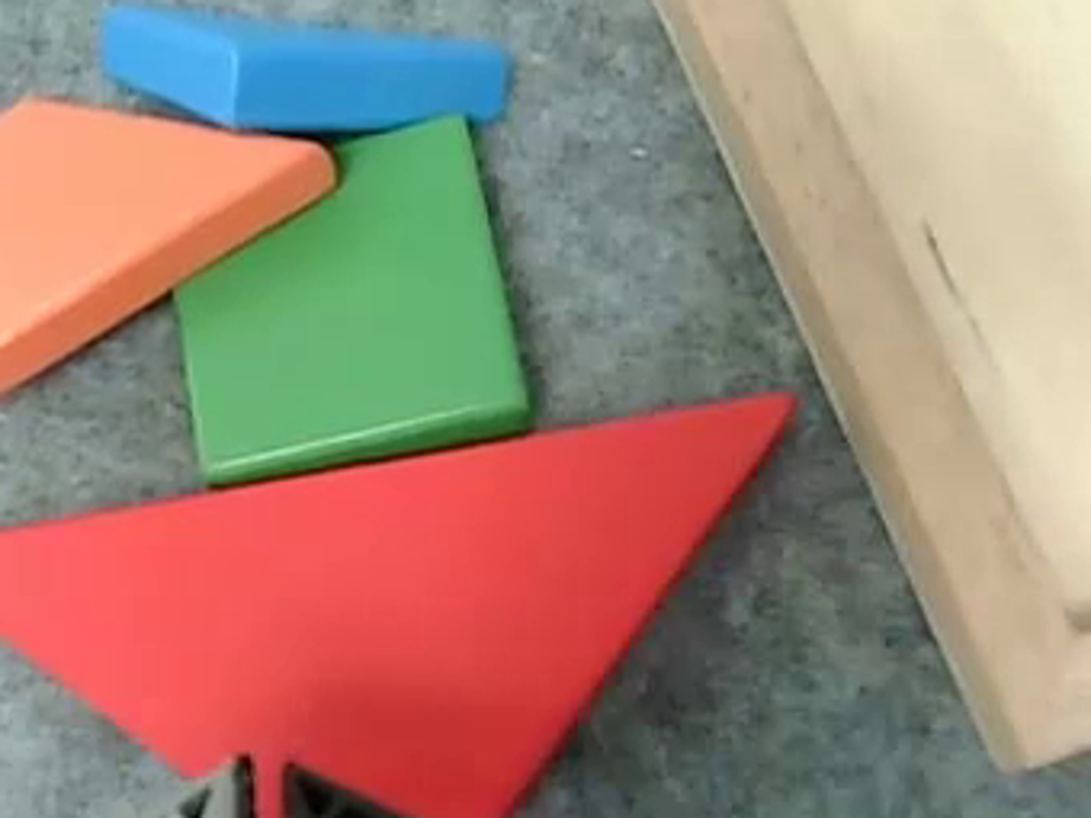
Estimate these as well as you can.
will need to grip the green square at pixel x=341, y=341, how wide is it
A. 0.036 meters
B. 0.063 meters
A
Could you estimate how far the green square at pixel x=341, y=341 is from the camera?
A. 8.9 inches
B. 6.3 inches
B
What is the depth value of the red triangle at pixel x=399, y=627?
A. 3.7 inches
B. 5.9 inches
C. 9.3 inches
B
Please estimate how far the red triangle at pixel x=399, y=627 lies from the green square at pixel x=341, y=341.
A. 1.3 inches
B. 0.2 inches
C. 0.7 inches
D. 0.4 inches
A
